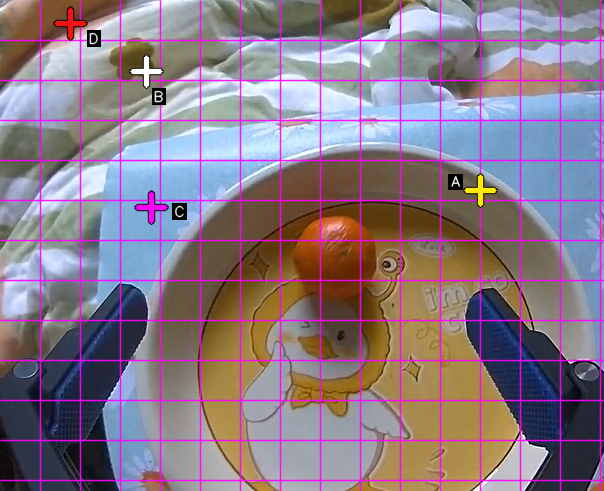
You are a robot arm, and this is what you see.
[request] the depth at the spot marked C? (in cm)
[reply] 20.5 cm.
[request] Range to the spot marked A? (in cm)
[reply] 17.0 cm.
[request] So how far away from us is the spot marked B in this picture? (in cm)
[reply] 46.3 cm.
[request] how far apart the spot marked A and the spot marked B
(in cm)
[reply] 47.6 cm.
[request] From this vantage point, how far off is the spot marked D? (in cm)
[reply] 47.3 cm.
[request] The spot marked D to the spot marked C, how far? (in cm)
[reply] 52.9 cm.
